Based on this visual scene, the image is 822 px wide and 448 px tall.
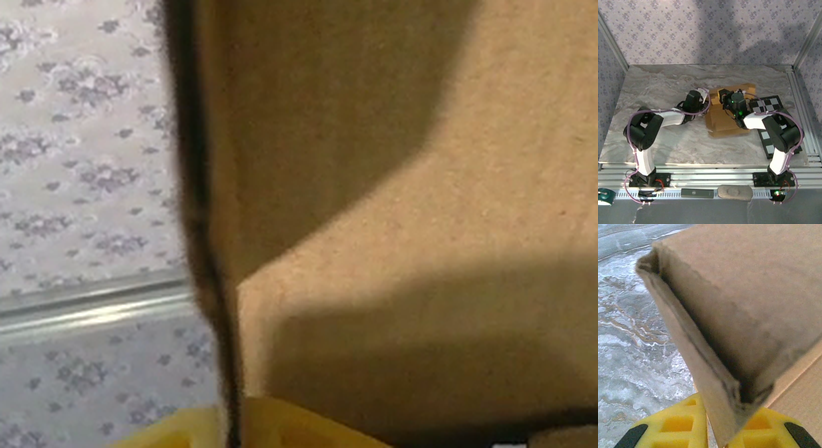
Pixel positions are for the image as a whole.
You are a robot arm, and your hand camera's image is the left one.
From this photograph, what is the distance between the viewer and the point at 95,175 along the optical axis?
0.631 meters

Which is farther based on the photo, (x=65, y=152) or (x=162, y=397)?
(x=162, y=397)

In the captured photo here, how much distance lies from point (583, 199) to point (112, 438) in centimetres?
70.4

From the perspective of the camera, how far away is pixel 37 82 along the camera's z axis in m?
0.519

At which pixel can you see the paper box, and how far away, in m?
(525, 74), 0.091 m

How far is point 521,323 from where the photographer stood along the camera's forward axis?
124 mm

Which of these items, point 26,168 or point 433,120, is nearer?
point 433,120

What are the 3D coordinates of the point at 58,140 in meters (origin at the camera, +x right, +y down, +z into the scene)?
(-0.183, -0.064, 0.578)

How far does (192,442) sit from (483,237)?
49 mm

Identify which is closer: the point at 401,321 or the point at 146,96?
the point at 401,321

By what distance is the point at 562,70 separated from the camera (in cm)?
9.1

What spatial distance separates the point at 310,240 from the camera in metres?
0.101

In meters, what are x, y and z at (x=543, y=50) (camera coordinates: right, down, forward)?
(0.027, -0.020, 0.089)

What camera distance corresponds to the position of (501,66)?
89 millimetres

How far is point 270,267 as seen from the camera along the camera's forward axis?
0.335ft

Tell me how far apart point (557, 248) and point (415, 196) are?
0.085 ft

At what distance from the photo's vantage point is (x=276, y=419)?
0.088 m

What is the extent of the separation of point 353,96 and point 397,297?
3.7cm
